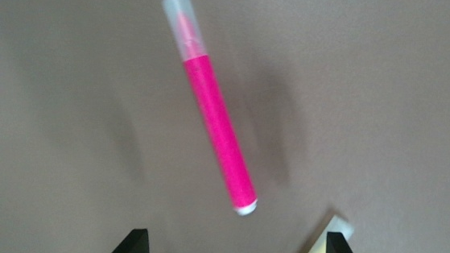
Q1. In end-effector terms, how much left/right and up/down until the tool tip points at the magenta pen at [178, 6]?
A1. Left 4cm, up 13cm.

Q2. the depth at the magenta pen at [178, 6]?
A2. 18cm.

